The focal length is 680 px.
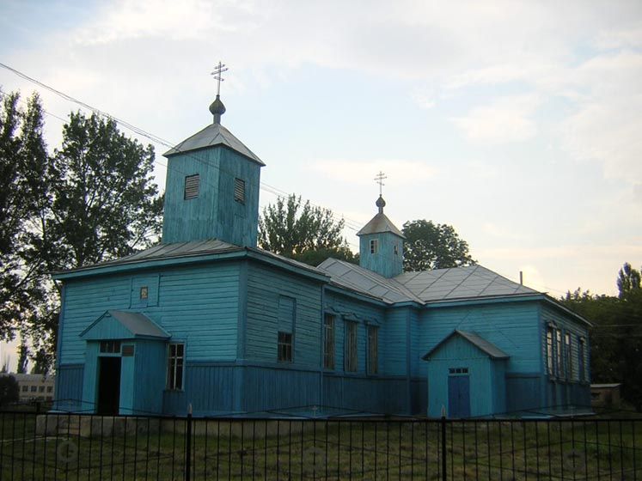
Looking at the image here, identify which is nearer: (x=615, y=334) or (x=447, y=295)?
(x=447, y=295)

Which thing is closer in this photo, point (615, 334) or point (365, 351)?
point (365, 351)

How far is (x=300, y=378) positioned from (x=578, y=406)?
13.1m

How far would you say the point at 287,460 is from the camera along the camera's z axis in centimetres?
1220

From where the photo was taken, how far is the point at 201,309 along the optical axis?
17.7 meters

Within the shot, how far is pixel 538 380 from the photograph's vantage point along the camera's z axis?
75.4ft

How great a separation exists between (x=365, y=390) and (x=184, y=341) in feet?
27.0

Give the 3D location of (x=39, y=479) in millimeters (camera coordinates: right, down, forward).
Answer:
(-4215, 3579, 10117)

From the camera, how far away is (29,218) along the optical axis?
31.0 m

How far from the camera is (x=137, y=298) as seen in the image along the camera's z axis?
62.0ft

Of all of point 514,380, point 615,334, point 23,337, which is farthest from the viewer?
point 615,334

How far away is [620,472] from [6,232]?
26655 millimetres

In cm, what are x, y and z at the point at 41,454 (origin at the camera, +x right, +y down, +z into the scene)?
(-538, 413, 1303)

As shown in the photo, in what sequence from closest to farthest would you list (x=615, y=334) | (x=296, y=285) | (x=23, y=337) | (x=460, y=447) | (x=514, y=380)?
(x=460, y=447) < (x=296, y=285) < (x=514, y=380) < (x=23, y=337) < (x=615, y=334)

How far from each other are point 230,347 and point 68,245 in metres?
17.8

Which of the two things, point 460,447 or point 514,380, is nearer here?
point 460,447

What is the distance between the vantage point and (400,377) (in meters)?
25.1

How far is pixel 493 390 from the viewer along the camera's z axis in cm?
2222

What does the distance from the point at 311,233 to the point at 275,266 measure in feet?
117

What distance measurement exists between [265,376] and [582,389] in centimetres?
1700

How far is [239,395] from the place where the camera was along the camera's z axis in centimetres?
1655

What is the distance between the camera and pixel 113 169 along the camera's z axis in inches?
1351

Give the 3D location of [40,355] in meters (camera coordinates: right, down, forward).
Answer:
(-13.21, 5.41, 31.91)
